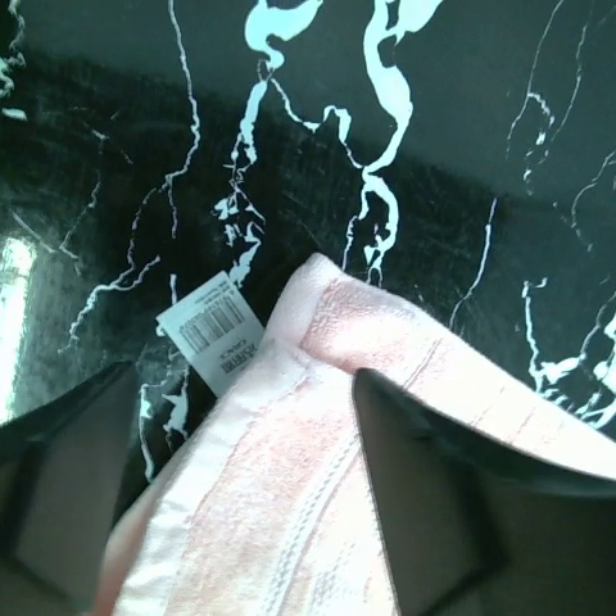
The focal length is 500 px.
Out of the white barcode tag and the towel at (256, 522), the TCP is closer to the white barcode tag.
